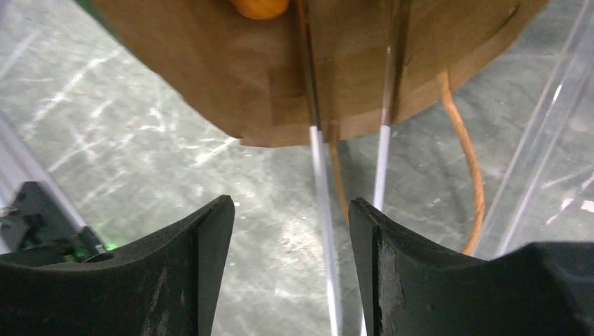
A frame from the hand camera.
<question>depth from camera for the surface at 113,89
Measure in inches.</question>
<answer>approximately 10.7 in</answer>
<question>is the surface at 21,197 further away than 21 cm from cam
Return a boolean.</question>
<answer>true</answer>
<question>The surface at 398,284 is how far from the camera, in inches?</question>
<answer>approximately 2.9 in</answer>
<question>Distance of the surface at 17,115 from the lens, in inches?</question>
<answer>approximately 12.5 in</answer>
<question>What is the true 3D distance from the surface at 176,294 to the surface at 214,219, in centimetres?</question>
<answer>approximately 3.9 cm</answer>
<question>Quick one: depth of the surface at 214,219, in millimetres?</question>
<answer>approximately 121 mm</answer>
